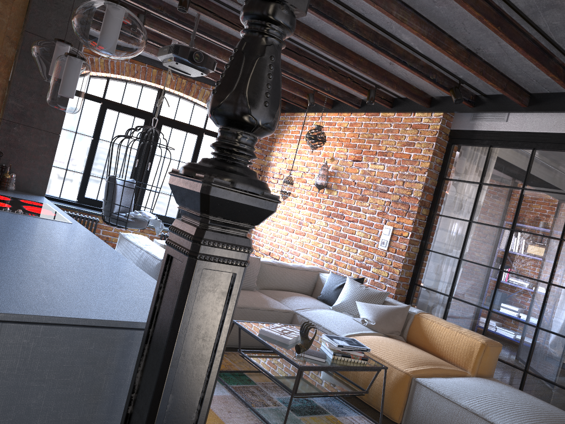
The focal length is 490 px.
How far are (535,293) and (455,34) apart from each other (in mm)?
2224

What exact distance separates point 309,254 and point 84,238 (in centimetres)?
396

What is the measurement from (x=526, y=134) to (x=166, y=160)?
4132 cm

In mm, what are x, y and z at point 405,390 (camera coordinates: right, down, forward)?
(847, 1204, 3362)

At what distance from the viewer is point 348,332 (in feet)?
13.2

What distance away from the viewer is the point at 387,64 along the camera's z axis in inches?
174

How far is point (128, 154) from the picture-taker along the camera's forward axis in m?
42.7

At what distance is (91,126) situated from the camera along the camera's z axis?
41361mm

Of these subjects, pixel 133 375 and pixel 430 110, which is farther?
pixel 430 110

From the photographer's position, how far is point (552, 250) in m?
4.06

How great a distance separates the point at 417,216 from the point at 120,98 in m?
41.2

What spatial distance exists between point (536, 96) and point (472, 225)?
1.27 m

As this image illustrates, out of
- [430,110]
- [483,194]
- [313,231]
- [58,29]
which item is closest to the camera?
[58,29]

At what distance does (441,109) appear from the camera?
491cm

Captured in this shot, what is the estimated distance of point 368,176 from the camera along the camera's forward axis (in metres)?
5.59

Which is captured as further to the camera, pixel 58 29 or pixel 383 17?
pixel 58 29

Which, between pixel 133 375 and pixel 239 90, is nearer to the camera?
pixel 239 90

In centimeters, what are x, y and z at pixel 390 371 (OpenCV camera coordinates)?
(77, 110, 345)

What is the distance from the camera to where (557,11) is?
111 inches

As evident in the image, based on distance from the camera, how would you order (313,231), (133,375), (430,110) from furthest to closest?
(313,231) → (430,110) → (133,375)

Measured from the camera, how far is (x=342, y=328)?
13.4 feet

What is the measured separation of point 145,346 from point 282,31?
2.58 ft

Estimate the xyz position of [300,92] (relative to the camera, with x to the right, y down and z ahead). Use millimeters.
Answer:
(225, -1493, 5957)
